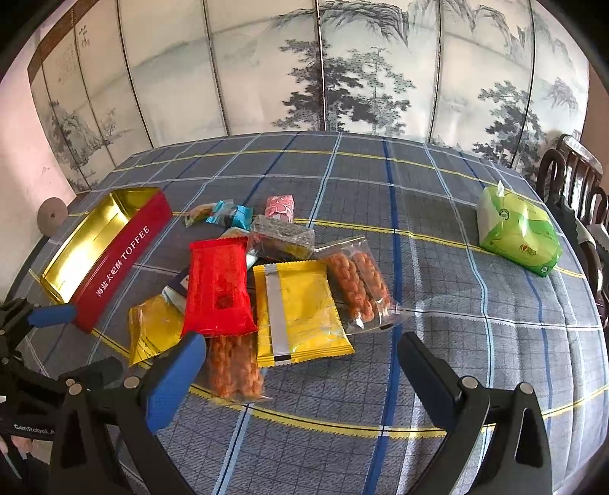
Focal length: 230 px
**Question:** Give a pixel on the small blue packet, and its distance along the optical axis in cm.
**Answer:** [230, 215], 27.4 cm

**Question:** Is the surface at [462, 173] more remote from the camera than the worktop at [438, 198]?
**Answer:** Yes.

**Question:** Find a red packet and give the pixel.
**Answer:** [219, 284]

